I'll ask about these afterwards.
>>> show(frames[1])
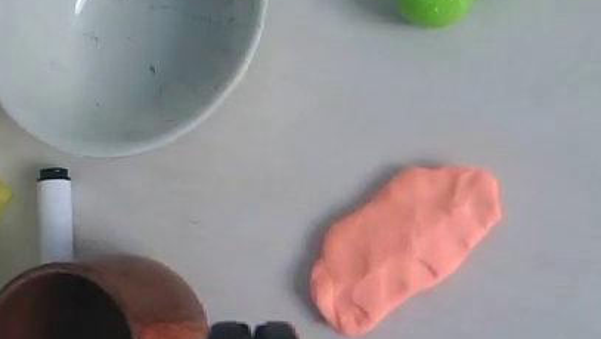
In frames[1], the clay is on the right.
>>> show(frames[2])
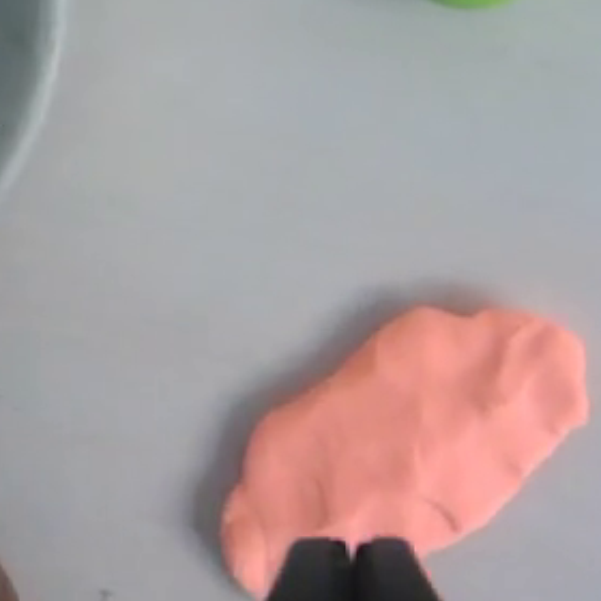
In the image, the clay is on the right.
